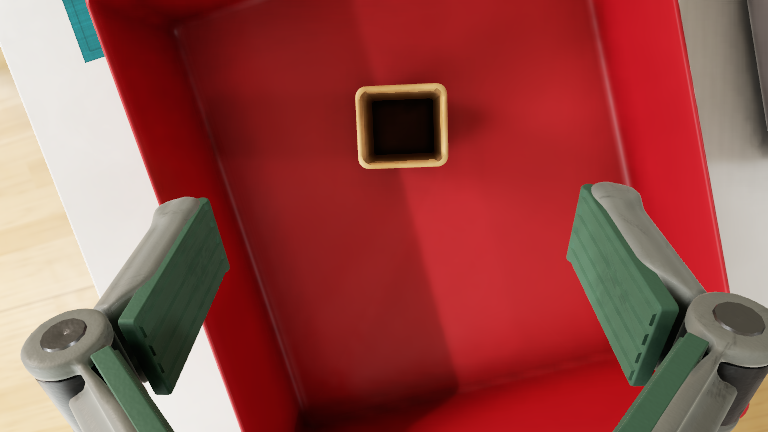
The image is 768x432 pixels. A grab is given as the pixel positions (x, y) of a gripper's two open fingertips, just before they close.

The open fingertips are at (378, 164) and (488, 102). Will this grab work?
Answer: No

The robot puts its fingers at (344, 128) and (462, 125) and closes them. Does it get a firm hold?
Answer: Yes

